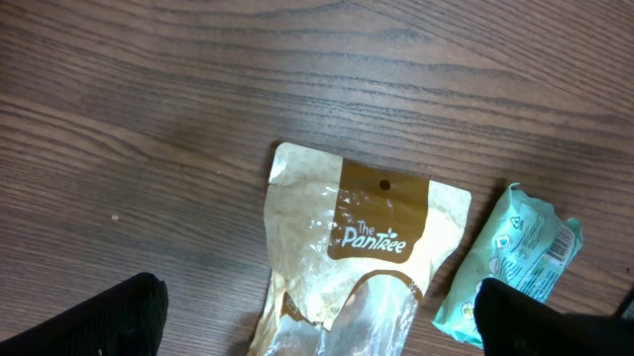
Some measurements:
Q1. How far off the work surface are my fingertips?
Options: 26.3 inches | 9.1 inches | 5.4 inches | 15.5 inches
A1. 5.4 inches

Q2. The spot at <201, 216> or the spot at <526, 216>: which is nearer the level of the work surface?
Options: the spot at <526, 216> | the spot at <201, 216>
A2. the spot at <201, 216>

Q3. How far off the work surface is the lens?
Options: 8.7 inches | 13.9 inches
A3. 8.7 inches

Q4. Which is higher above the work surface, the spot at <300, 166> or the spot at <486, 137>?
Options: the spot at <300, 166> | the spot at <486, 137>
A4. the spot at <300, 166>

